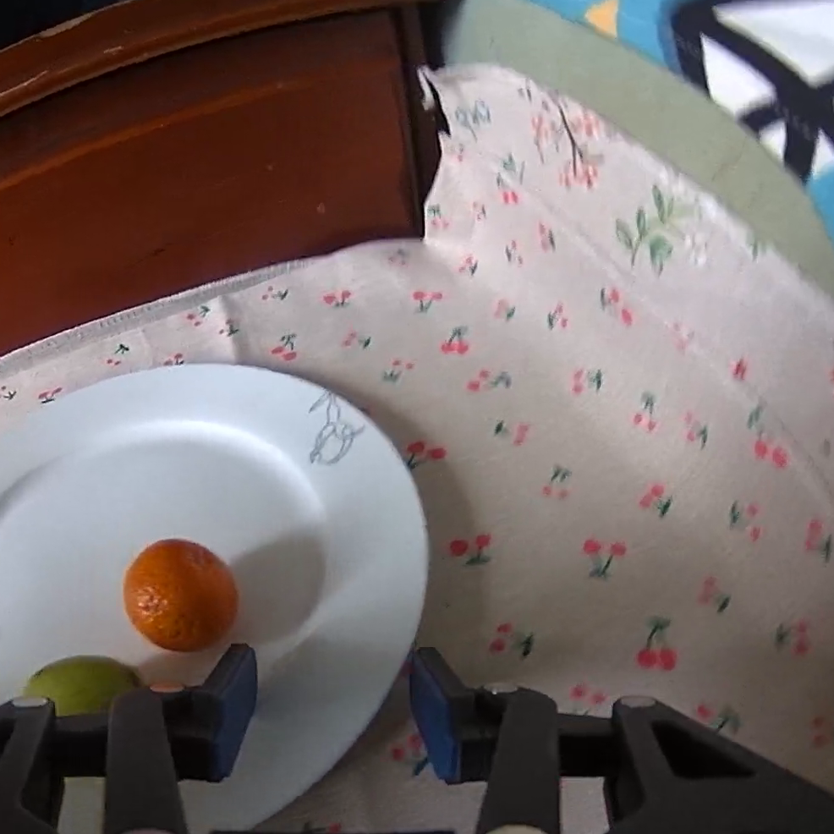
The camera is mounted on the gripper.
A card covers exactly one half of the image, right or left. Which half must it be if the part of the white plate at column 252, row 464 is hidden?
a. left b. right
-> a. left
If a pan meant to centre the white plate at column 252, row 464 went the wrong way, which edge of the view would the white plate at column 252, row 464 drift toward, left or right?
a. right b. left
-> b. left
